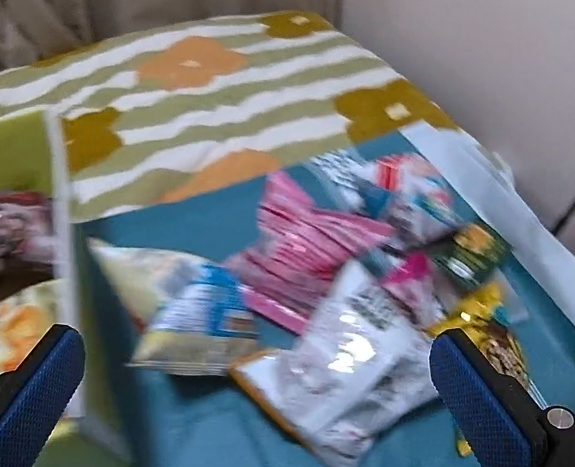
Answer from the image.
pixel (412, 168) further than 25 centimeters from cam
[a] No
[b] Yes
[b]
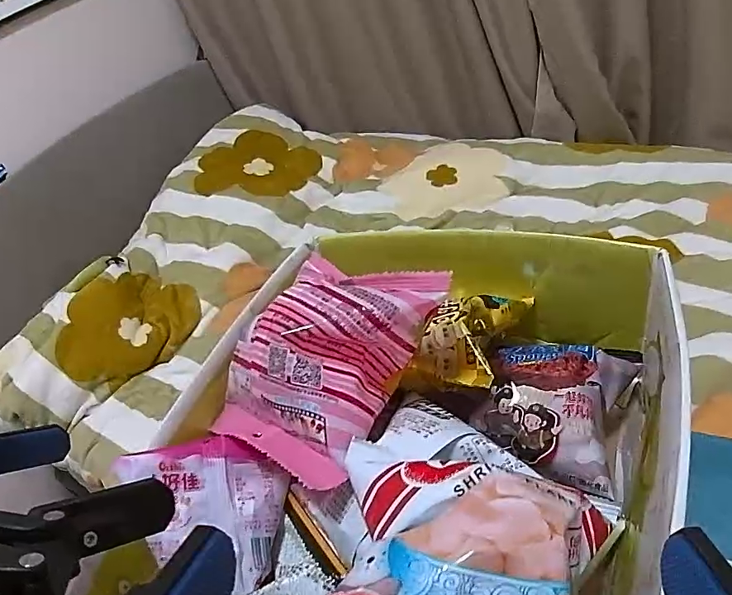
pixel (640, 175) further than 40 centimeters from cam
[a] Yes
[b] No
[a]
